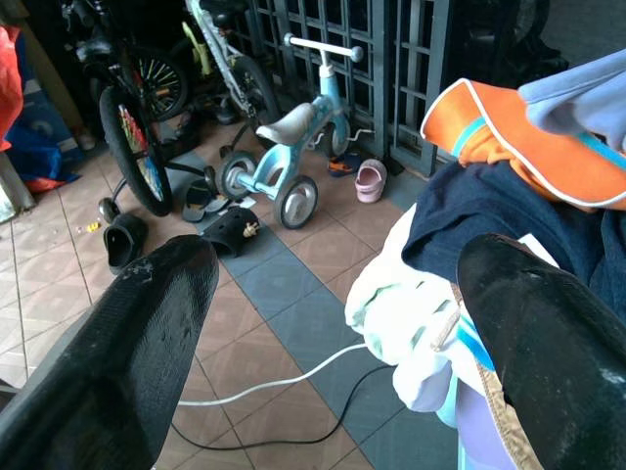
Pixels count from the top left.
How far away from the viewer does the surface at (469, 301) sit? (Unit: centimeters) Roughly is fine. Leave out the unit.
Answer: 10
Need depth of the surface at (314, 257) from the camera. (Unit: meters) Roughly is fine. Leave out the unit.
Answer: 1.20
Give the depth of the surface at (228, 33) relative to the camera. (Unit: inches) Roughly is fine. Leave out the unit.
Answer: 62
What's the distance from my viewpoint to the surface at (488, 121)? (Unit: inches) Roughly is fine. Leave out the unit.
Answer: 12
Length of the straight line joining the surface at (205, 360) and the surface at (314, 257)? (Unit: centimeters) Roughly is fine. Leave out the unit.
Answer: 42
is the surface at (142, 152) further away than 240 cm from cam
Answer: No.
